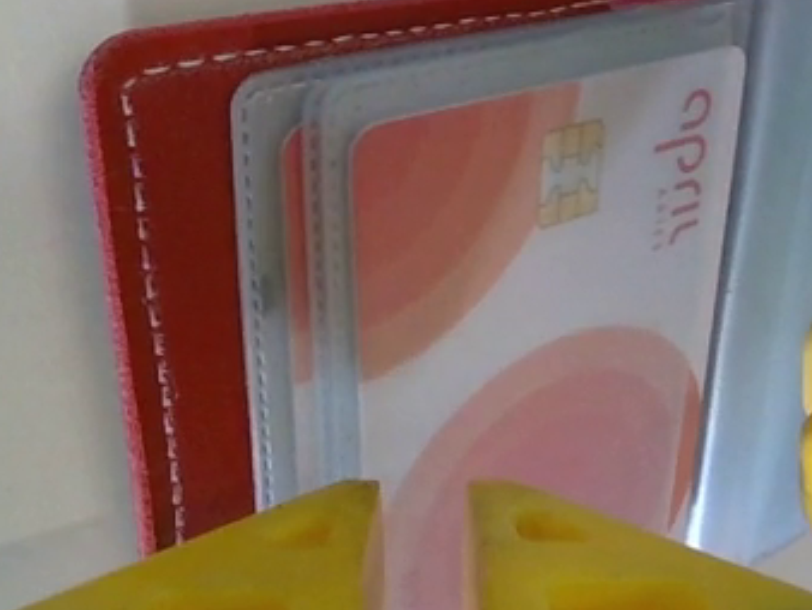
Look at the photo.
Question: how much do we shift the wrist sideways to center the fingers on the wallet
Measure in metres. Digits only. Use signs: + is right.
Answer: 0.011

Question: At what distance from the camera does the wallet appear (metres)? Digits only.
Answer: 0.103

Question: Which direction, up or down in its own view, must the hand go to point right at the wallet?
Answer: up

